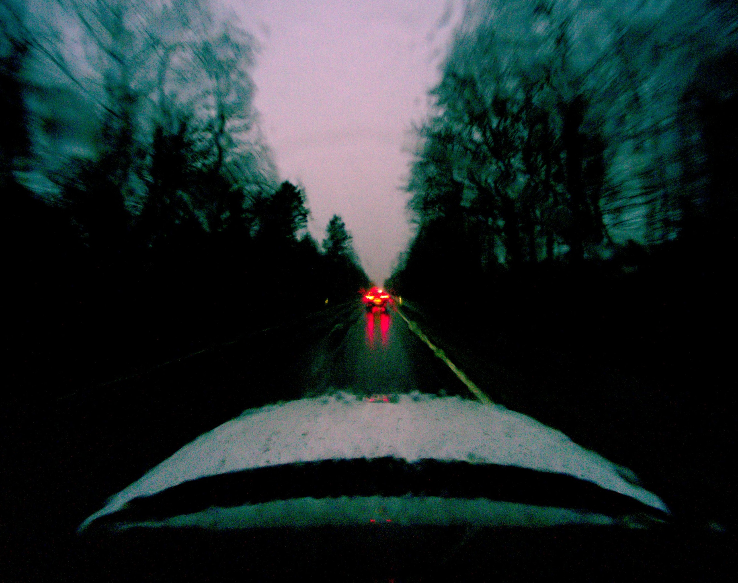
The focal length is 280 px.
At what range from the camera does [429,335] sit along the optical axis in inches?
379

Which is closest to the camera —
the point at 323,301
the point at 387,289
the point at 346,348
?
the point at 346,348

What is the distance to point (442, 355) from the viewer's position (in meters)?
6.62

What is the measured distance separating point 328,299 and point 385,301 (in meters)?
12.6

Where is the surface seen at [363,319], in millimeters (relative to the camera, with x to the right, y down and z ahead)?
(-820, 2279, 21714)

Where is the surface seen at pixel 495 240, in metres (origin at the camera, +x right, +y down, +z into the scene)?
(9.91, -4.00, 22.53)

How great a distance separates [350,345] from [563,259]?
14929 millimetres

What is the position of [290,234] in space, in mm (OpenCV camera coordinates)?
(-7560, -4911, 25011)

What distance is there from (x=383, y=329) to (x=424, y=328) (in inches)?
400

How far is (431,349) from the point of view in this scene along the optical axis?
7647 millimetres

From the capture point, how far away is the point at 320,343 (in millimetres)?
8285

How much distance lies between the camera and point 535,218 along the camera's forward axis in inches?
653

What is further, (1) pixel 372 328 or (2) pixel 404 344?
(1) pixel 372 328

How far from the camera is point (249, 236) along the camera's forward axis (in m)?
24.7

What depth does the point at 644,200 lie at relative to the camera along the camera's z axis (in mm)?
10028

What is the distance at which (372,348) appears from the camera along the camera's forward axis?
7294 mm

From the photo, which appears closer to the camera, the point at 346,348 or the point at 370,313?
the point at 346,348

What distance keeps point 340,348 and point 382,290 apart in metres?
14.4

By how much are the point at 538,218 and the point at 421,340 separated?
1254cm

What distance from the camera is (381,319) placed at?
71.2 ft

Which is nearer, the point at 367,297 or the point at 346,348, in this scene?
the point at 346,348

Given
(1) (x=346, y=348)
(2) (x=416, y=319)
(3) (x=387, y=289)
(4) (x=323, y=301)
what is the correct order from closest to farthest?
(1) (x=346, y=348), (2) (x=416, y=319), (3) (x=387, y=289), (4) (x=323, y=301)

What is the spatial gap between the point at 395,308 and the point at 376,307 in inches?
59.4
